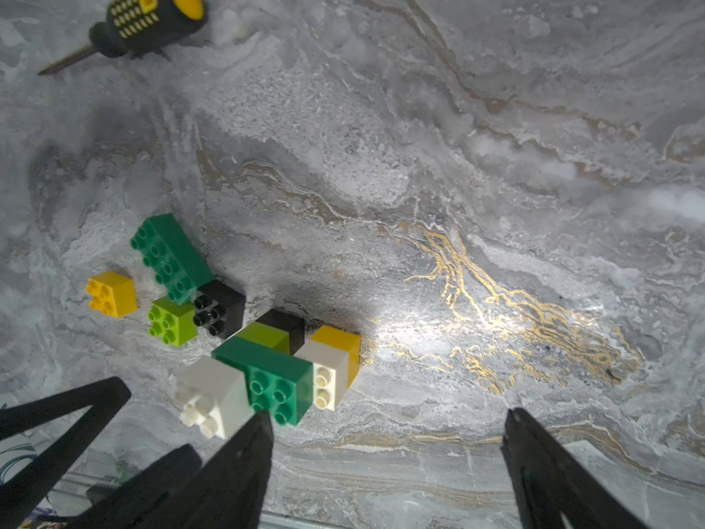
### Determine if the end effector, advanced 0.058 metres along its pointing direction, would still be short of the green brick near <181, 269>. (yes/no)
yes

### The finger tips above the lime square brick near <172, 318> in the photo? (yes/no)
No.

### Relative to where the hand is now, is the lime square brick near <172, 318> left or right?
Looks like left.

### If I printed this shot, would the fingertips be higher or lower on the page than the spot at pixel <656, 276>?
In the shot, the fingertips appear lower than the spot at pixel <656, 276>.

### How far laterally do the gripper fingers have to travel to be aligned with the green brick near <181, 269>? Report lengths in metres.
It's 0.171 metres to the left.

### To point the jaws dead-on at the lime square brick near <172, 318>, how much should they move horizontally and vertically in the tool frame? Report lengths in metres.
Go 0.194 metres to the left and 0.071 metres down.

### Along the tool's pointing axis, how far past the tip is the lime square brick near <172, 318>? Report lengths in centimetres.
14.5 centimetres ahead.

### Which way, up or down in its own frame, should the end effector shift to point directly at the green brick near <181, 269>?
For pointing at the green brick near <181, 269>, the required vertical shift in the gripper's frame is down.

